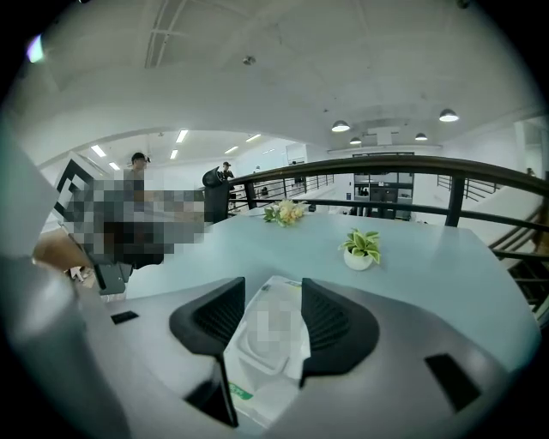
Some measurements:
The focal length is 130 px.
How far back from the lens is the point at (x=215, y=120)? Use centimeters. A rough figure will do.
203
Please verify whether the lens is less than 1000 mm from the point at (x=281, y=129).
Nope.
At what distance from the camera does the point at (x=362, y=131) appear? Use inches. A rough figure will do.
165
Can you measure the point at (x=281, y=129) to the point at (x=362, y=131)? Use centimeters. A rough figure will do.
367
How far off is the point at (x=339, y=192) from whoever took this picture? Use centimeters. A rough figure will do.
625
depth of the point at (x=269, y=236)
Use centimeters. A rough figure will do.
47
